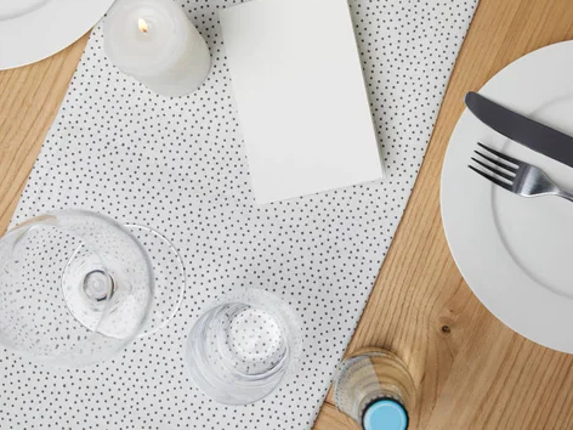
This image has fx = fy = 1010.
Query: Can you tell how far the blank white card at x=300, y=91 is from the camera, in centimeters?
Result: 72.7 cm.
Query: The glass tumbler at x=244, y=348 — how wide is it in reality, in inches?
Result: 2.9 in.
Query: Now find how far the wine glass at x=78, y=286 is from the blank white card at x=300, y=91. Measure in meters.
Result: 0.209 m.
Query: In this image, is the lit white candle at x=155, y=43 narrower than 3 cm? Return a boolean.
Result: False
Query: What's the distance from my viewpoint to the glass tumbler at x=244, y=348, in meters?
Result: 0.732 m.
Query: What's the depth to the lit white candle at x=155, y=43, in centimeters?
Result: 68.2 cm.
